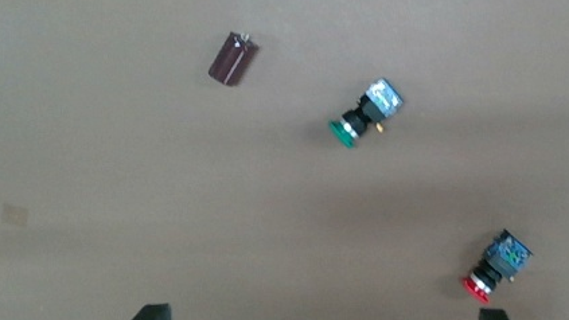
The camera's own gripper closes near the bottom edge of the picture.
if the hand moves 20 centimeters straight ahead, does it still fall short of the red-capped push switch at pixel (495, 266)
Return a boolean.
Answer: true
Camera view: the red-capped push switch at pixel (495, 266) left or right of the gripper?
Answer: right
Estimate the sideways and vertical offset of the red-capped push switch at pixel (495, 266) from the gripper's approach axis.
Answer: right by 15.7 centimeters, down by 13.4 centimeters
